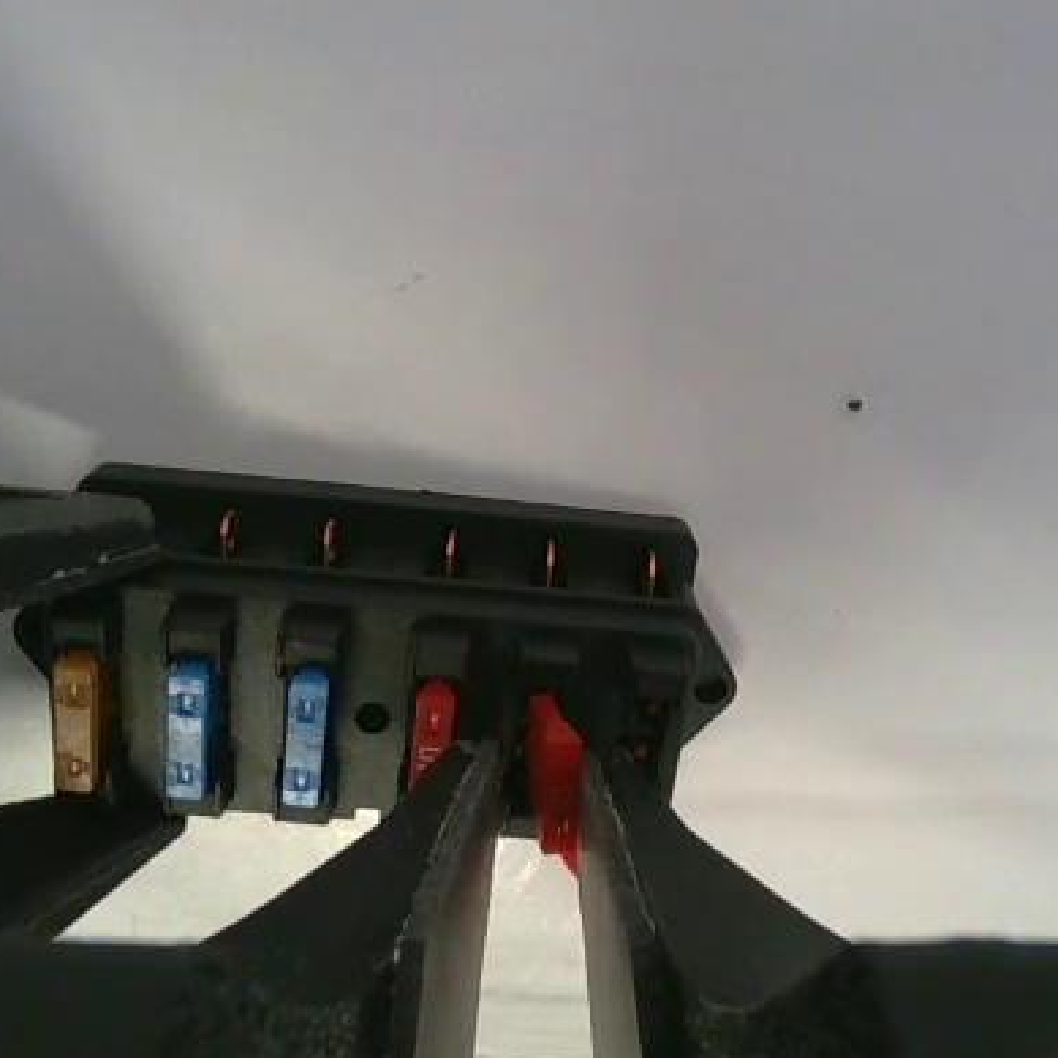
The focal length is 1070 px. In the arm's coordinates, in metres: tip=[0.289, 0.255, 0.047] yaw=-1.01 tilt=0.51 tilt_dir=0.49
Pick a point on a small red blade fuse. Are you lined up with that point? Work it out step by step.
Small red blade fuse: pixel (556, 746)
Where the gripper would land: (514, 752)
Offset right in the image ≈ 0.006 m
Offset up in the image ≈ 0.003 m
Image right, in the arm's axes = (cos(yaw), sin(yaw)) = (cos(-1.01), sin(-1.01)) = (0.532, -0.847)
Image up, in the arm's axes = (-sin(yaw), cos(yaw)) = (0.847, 0.532)
Move = offset right × image right + offset up × image up = 0.006 × (0.532, -0.847) + 0.003 × (0.847, 0.532) = (0.006, -0.003) m
Target = tip + move = (0.289, 0.255) + (0.006, -0.003) = (0.295, 0.252) m
Length of the move = √(0.006² + (-0.003)²) = 0.007 m
Lined up (within 0.02 m)? 0.007 < 0.02, so yes
